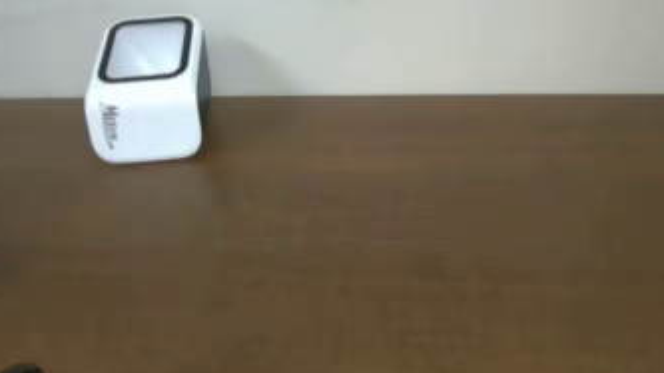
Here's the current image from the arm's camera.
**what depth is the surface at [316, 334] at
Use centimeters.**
36 cm.

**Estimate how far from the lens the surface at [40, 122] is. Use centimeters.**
63 cm.

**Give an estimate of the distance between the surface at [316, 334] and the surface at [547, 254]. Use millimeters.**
153 mm.

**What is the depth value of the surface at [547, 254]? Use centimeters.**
40 cm.

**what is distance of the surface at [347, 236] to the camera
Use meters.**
0.43 m.

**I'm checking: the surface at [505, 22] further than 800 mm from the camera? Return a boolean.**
False

